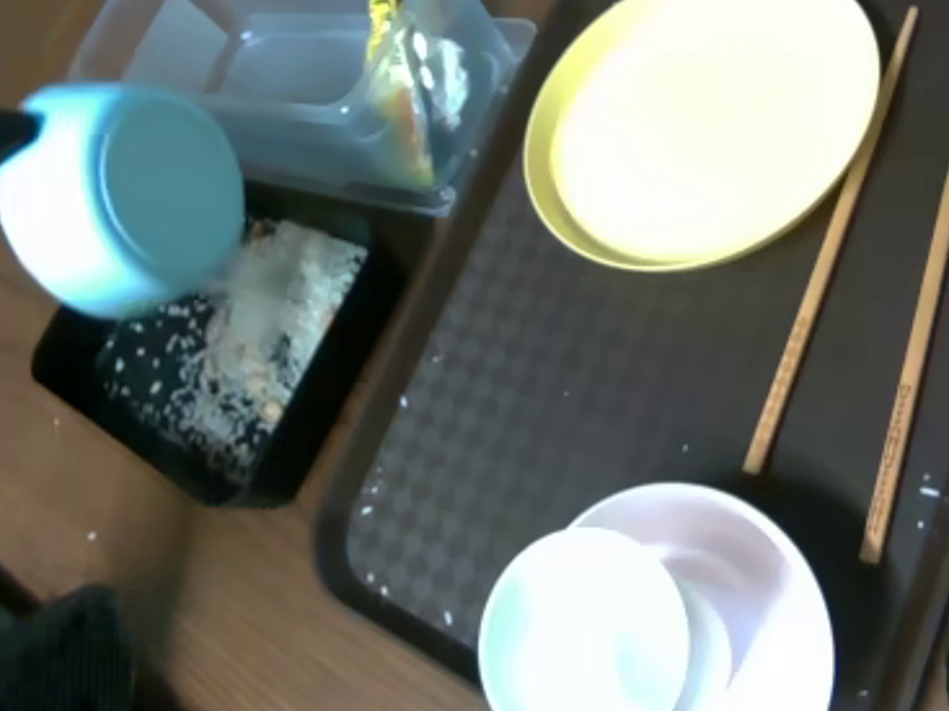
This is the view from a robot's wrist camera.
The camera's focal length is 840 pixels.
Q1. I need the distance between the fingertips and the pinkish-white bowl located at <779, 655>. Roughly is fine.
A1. 23 centimetres

